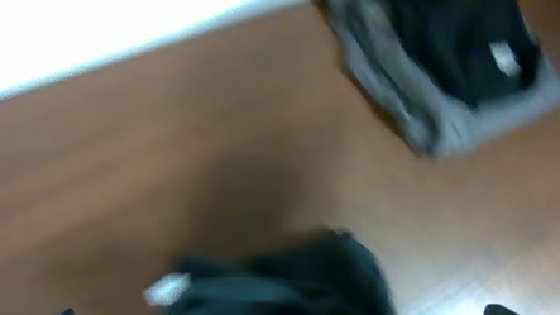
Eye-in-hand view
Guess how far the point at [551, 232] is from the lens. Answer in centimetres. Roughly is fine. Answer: 51
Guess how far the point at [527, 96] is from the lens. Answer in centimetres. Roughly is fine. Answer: 54
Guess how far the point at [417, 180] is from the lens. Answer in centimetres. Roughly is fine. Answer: 49
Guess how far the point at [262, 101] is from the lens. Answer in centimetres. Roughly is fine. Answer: 48
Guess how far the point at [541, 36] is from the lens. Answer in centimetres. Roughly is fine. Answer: 65
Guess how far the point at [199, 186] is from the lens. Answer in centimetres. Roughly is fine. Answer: 42
